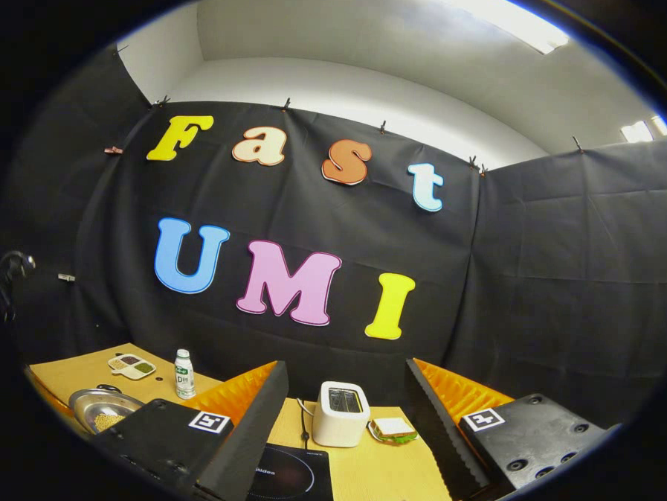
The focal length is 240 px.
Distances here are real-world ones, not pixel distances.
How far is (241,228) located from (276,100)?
902 millimetres

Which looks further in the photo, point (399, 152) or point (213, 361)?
point (399, 152)

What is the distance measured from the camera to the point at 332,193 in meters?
0.959

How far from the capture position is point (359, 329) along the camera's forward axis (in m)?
0.890

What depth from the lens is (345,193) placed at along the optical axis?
0.968 metres

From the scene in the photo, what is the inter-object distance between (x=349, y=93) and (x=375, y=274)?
128.1 centimetres

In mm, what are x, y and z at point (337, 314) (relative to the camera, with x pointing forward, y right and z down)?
(885, 13, 277)

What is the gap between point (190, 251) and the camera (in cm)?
82.5

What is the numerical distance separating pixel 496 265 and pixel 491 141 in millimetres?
1207

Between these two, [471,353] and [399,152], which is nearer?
[471,353]

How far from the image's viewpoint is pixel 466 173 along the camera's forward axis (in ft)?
3.569

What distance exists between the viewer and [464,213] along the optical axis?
1.033 metres

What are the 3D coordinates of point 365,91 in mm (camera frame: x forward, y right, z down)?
(1245, 195, -1195)

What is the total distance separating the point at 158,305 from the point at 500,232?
155.8cm

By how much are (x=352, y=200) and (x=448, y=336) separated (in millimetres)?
819

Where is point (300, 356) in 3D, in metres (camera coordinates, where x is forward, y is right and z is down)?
(0.845, -0.135, 0.465)

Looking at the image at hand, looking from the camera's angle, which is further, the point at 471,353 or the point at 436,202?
the point at 436,202

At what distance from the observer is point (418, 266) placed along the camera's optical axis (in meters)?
0.959

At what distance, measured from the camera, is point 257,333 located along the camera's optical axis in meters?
0.833

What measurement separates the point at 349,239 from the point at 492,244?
0.677m

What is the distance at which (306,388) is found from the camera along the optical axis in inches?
32.66
